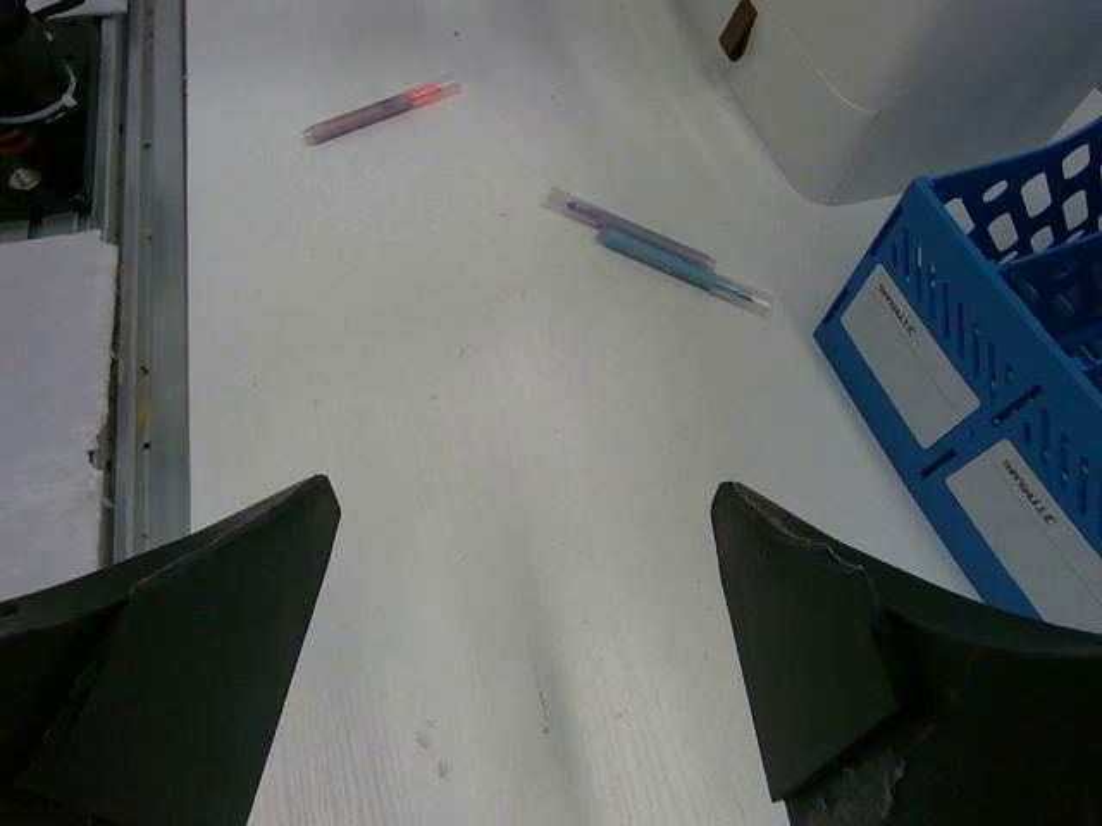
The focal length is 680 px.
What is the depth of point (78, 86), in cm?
47.3
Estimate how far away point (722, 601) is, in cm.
33.8
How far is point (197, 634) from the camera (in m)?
0.092
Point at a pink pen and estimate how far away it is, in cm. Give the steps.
Pixel: (445, 86)
Endpoints: (305, 138), (457, 82)
Size in the image = √((457 - 305)² + (138 - 82)²) = 162 px
True size ≈ 12.2 cm
Depth = focal length · true size / size in the image = 680 · 12.2 / 162 = 51.2 cm
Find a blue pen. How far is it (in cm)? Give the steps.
Pixel: (613, 240)
Endpoints: (599, 231), (770, 308)
Size in the image = √((770 - 599)² + (308 - 231)²) = 188 px
True size ≈ 11.9 cm
Depth = focal length · true size / size in the image = 680 · 11.9 / 188 = 43.0 cm
